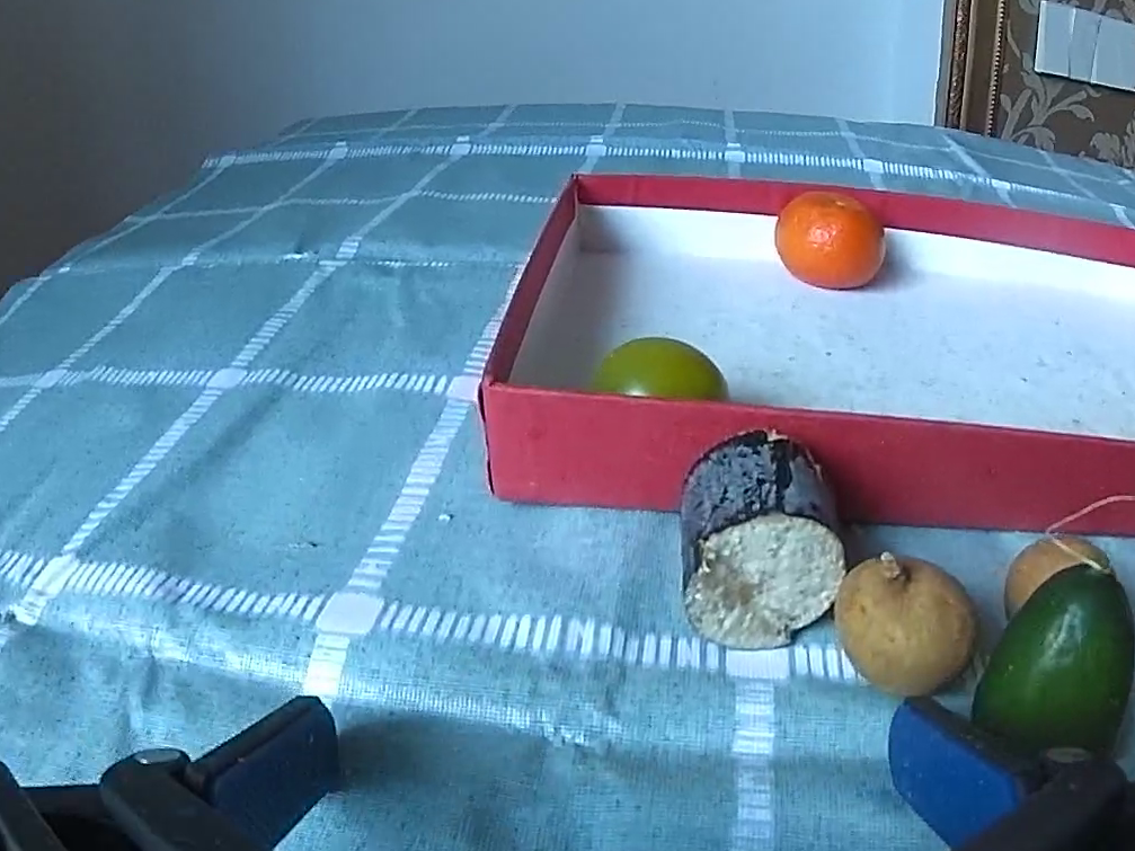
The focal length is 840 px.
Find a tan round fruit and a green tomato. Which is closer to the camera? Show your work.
Tan round fruit: at (904, 614), depth: about 15.3 cm
Green tomato: at (647, 365), depth: about 20.6 cm
Comparison: 15.3 < 20.6
Closer to the camera: tan round fruit
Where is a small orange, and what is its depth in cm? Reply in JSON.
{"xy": [828, 238], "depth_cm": 30.4}
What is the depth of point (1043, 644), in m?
0.139
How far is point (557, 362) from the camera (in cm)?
26.6
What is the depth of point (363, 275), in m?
0.341
